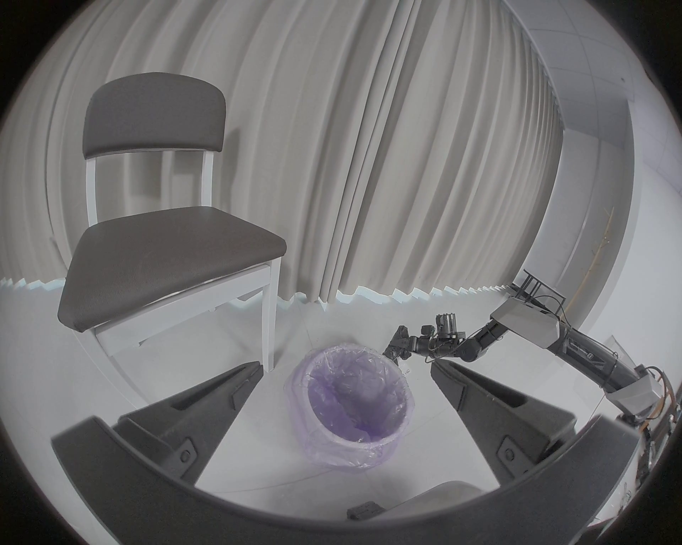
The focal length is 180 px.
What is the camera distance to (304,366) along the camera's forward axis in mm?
355

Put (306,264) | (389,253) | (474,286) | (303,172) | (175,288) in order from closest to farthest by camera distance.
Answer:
1. (175,288)
2. (303,172)
3. (306,264)
4. (389,253)
5. (474,286)

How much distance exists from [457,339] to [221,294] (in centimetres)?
55.5

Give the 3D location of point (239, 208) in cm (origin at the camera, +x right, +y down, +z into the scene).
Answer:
(-35.4, -22.4, 56.8)

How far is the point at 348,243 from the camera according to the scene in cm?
79.0

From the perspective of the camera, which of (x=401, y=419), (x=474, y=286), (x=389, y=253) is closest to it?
(x=401, y=419)

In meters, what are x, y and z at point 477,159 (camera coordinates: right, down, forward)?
(0.835, -0.701, 0.847)

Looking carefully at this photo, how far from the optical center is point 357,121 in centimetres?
53.1

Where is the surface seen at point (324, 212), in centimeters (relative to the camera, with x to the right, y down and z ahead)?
(-6.7, -24.3, 70.4)

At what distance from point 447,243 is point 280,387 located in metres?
1.20

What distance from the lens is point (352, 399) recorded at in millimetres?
457

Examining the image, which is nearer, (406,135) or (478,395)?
(478,395)

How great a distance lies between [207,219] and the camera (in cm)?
35.1

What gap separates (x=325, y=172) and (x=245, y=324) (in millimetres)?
684

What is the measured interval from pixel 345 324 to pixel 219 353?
538mm

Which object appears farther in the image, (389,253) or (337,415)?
(389,253)

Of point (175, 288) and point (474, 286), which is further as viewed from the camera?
point (474, 286)

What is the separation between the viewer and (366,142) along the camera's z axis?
1.903 feet

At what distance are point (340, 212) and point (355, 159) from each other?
8.40 inches

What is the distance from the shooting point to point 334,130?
0.58 metres

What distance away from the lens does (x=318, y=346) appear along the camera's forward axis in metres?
0.69

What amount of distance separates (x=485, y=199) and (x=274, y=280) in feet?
4.67

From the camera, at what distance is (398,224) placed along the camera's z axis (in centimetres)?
92.0
